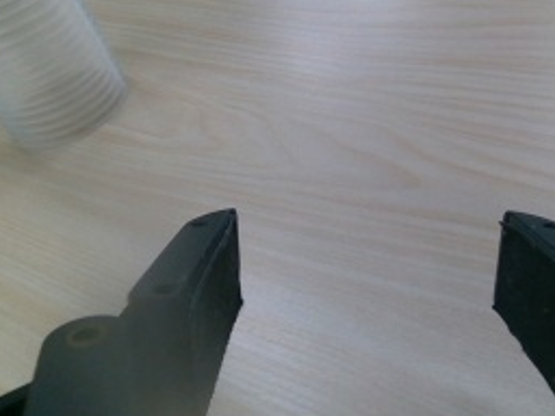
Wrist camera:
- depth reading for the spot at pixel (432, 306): 15.4 cm.
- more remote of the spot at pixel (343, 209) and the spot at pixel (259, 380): The spot at pixel (343, 209).
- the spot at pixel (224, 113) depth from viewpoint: 24.3 cm.
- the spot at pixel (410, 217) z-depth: 17.8 cm.
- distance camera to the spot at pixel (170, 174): 22.4 cm.
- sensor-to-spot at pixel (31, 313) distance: 19.3 cm.
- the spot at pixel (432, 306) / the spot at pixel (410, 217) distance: 3.8 cm.
